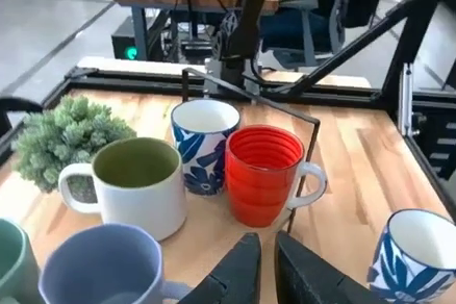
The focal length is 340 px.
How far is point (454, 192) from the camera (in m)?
1.979
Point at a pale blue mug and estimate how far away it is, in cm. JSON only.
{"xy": [426, 243], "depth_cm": 36.8}
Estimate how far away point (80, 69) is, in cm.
81.0
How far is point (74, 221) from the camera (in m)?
0.470
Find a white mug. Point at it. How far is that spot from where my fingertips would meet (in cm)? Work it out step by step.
Where the fingertips would meet: pixel (270, 249), depth ≈ 11.0 cm
White mug: pixel (134, 170), depth ≈ 40.5 cm
Ahead = object depth − fingertip depth = 40.5 − 11.0 = 29.5 cm
Right of the fingertips ≈ -13.6 cm
Down from the fingertips ≈ -4.3 cm
Straight-line distance = √(ahead² + right² + down²) = √(29.5² + (-13.6)² + (-4.3)²) = 32.8 cm
